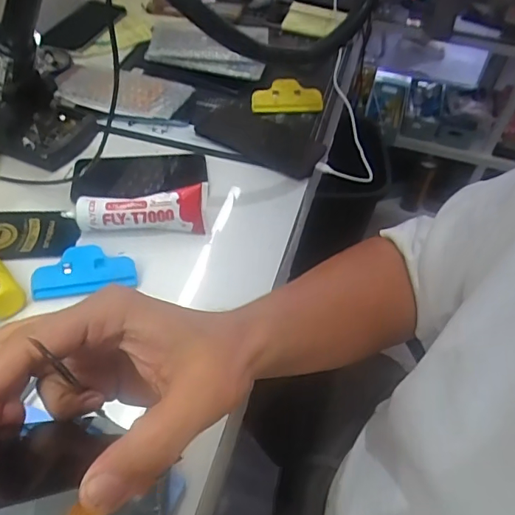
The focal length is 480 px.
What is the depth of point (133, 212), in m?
0.507
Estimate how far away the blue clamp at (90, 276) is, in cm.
48.6
